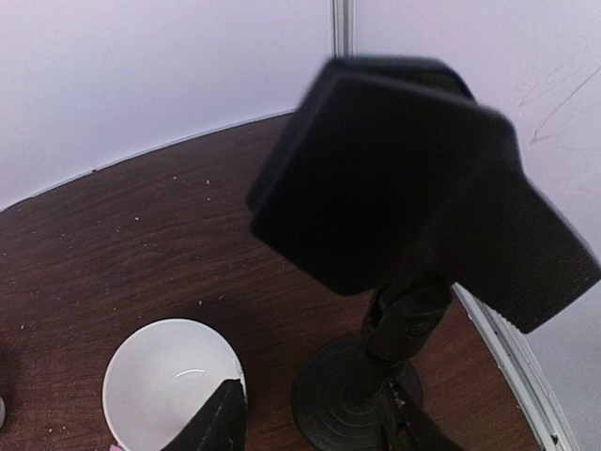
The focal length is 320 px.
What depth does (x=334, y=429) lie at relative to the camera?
208 millimetres

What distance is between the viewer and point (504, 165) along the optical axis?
41mm

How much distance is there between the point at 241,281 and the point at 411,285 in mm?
272

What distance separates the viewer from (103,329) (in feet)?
0.944

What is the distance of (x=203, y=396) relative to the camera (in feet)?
0.743

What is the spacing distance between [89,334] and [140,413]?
13.9 cm

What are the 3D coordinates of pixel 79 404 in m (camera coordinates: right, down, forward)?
(-0.229, 0.184, 0.229)

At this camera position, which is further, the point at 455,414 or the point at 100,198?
the point at 100,198

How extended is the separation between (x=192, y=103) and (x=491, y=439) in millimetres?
606

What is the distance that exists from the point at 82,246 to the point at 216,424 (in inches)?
16.37

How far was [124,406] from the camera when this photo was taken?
0.192 meters

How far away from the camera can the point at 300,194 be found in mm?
35

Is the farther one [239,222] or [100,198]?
[100,198]

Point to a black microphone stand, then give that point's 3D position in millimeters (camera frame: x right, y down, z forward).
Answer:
(409, 324), at (28, 27, 79)

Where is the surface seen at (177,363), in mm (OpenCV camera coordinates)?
(-106, 116, 234)

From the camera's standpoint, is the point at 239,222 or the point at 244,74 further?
the point at 244,74

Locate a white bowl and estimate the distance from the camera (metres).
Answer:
(169, 385), 0.229 metres

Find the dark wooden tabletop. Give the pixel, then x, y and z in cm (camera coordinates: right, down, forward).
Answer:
[141, 254], at (-20.0, 3.8, 35.3)

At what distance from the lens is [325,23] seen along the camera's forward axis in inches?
18.38

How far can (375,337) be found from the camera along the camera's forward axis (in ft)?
0.319
